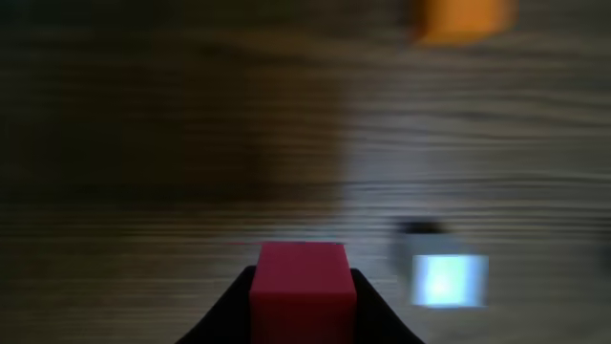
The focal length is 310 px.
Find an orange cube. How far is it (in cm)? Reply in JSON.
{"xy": [462, 19], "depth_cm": 12.3}
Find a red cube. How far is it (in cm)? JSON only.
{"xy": [303, 281], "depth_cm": 8.3}
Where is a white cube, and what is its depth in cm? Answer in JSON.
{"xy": [449, 280], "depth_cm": 14.7}
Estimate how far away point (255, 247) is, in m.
0.163
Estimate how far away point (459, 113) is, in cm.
15.4
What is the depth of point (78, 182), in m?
0.155
